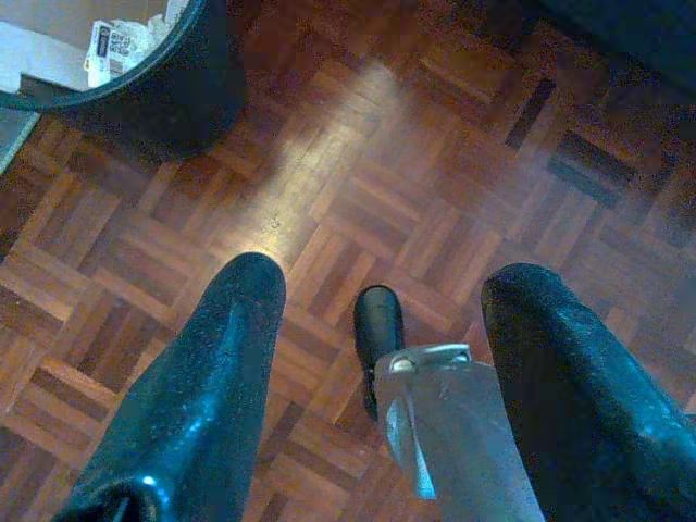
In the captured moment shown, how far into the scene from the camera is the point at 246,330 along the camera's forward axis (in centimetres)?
7.0

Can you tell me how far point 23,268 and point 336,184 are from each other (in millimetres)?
483

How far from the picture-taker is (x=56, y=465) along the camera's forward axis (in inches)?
24.87

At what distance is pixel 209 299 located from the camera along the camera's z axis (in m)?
0.08

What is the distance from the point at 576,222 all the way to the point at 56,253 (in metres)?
0.79

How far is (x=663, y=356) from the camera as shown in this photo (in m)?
0.67

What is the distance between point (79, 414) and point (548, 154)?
80.3cm

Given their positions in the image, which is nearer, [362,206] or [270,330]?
[270,330]

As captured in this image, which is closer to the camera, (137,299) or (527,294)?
(527,294)

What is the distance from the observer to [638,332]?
0.67m

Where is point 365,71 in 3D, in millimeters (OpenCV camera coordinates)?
(24, -288, 665)

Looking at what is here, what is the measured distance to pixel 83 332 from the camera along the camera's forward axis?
25.37 inches

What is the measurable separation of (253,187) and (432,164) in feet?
0.89

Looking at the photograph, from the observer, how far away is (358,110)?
664mm

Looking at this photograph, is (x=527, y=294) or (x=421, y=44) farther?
(x=421, y=44)

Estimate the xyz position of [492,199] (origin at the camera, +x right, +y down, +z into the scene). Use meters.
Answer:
(0.216, -0.092, 0.666)

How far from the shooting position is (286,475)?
64.3 centimetres
